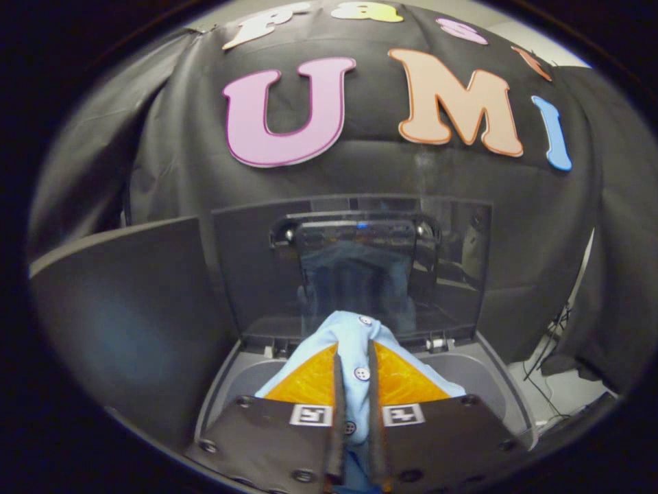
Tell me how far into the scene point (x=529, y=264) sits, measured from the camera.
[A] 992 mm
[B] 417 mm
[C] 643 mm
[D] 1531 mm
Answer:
B
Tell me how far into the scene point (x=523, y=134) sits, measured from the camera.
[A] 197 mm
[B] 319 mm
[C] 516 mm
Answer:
B
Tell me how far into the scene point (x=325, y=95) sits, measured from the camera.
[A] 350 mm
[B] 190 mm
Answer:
A
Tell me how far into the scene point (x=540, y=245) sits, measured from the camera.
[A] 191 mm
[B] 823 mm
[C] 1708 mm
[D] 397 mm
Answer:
D
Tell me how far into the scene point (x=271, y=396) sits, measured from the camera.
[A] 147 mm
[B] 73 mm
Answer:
B
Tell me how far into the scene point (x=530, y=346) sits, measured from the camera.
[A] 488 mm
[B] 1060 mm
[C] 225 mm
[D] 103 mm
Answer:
A
